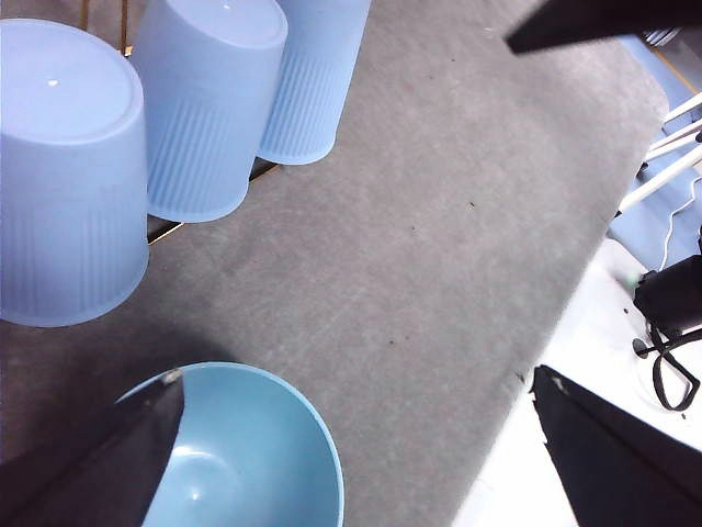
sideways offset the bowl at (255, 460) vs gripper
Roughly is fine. Just about 0.06 metres to the left.
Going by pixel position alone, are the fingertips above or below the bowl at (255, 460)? The fingertips appear above the bowl at (255, 460) in the image.
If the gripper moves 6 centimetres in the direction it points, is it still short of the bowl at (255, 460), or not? yes
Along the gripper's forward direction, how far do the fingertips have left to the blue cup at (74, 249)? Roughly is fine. Roughly 0.07 metres ahead of the tips.
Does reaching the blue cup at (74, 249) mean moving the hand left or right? Left, I think.
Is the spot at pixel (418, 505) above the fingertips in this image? No.
